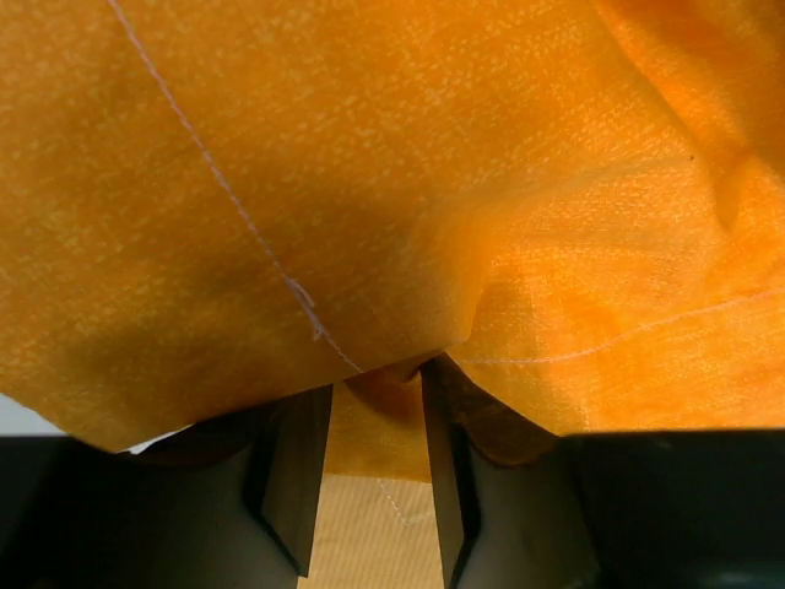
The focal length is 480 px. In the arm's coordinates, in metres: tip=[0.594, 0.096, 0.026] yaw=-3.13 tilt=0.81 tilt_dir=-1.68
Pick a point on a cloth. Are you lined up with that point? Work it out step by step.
Cloth: at (274, 199)
Spot straight below the gripper: (377, 353)
Offset right in the picture ≈ -0.023 m
Offset up in the picture ≈ 0.040 m
Picture right, in the arm's axes = (cos(yaw), sin(yaw)) = (cos(-3.13), sin(-3.13)) = (-1.000, -0.012)
Picture up, in the arm's axes = (-sin(yaw), cos(yaw)) = (0.012, -1.000)
Move = offset right × picture right + offset up × picture up = -0.023 × (-1.000, -0.012) + 0.040 × (0.012, -1.000) = (0.023, -0.040) m
Goal = tip + move = (0.594, 0.096) + (0.023, -0.040) = (0.617, 0.056) m
Length of the move = √(0.023² + (-0.040)²) = 0.046 m
Lined up (within 0.02 m)? 0.046 ≥ 0.02, so no
